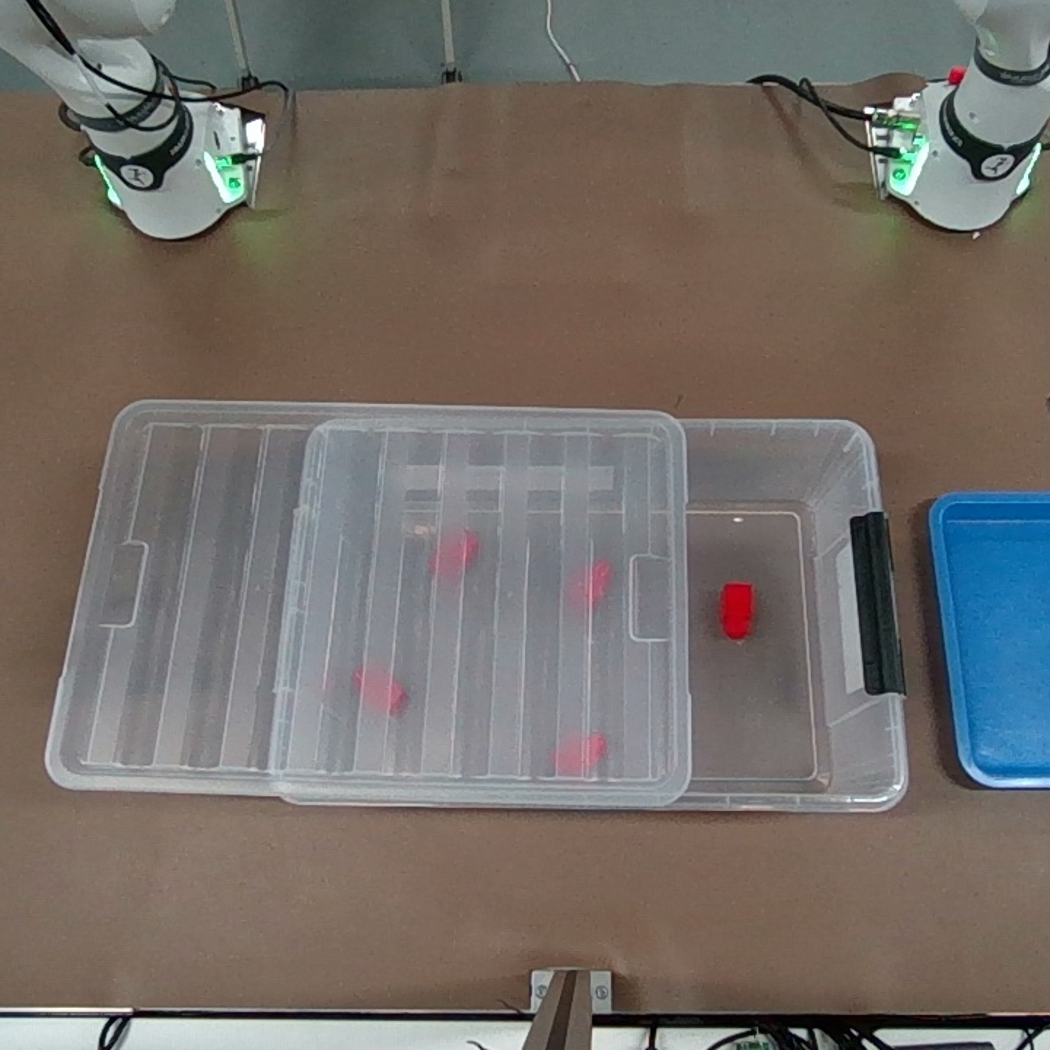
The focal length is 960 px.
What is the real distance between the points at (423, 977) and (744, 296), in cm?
89.4
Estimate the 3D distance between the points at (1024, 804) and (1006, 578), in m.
0.256
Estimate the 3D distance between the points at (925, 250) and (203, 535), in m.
0.976
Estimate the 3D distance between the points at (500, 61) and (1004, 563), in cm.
194.8
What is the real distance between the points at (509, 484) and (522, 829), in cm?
37.0
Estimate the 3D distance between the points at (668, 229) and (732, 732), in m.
0.669
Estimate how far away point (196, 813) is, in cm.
103.6
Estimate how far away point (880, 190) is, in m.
1.309
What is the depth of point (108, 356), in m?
1.240
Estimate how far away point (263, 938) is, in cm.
99.2
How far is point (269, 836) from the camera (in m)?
1.027
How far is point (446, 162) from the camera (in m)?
1.330
